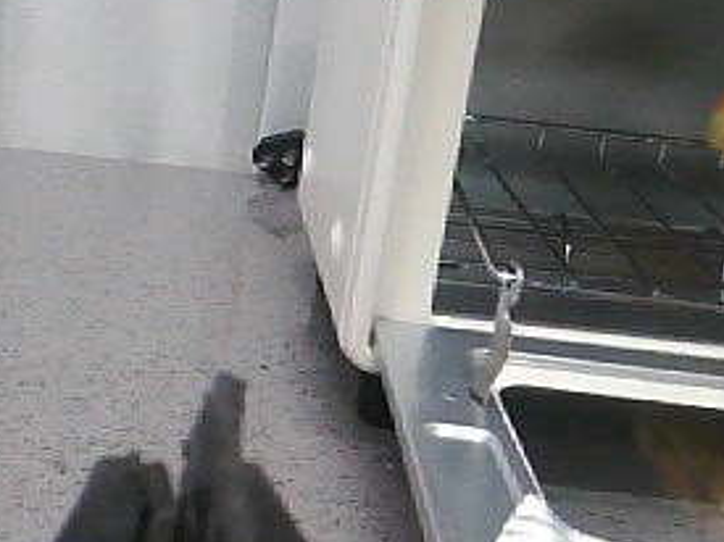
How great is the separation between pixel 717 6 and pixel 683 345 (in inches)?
9.87

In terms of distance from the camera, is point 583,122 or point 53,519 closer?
point 53,519

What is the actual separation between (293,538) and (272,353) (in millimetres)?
394

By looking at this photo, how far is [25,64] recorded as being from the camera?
0.757 meters

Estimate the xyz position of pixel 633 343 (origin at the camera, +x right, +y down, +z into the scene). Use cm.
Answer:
(8.7, 2.3, 43.6)

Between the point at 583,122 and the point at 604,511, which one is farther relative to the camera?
the point at 583,122

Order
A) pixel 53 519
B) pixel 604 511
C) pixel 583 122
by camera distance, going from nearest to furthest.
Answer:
pixel 53 519, pixel 604 511, pixel 583 122

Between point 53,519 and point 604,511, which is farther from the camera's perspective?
point 604,511

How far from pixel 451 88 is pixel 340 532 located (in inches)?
5.33

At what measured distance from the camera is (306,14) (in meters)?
0.766

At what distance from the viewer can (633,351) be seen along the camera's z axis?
1.403 feet

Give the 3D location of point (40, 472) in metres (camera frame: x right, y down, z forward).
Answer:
(-0.093, 0.059, 0.369)

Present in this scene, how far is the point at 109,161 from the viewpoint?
2.534 feet

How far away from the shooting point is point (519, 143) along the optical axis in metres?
0.647

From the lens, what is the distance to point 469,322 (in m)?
0.432

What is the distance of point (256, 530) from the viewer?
10.4 cm

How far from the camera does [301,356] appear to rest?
497mm

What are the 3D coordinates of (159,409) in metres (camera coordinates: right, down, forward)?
(-0.067, 0.046, 0.426)

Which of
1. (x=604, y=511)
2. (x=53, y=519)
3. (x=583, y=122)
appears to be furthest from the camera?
(x=583, y=122)

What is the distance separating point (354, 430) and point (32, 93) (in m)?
0.414

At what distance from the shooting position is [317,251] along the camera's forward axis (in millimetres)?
506

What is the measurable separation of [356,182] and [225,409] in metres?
0.284

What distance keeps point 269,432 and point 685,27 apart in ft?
1.064
